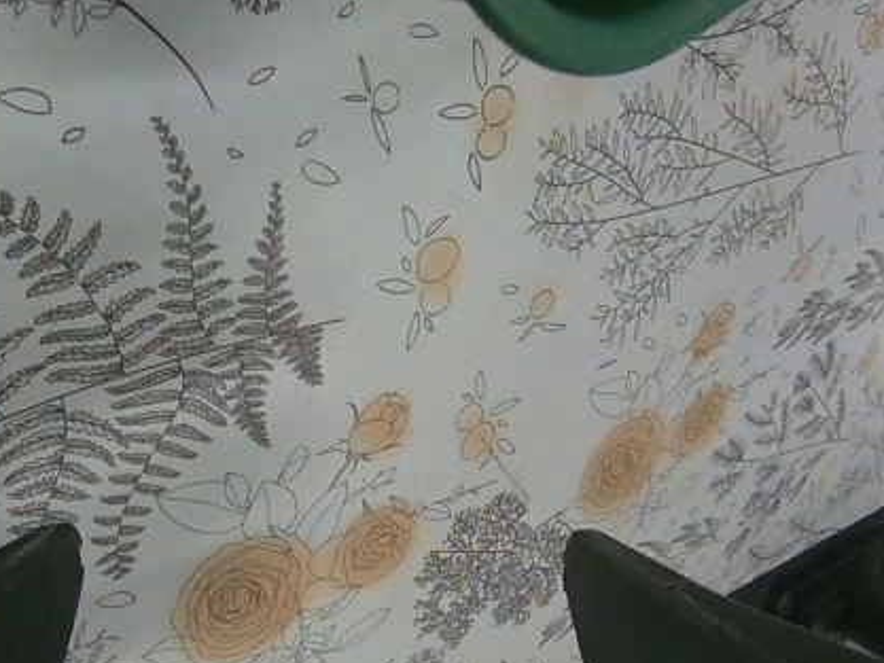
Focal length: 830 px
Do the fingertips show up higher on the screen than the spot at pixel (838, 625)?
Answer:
Yes.
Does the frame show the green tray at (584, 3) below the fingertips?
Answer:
No.
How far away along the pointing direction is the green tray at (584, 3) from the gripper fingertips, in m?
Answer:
Looks like 0.009 meters.
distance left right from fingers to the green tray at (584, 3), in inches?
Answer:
My estimate is 1.1 inches right.
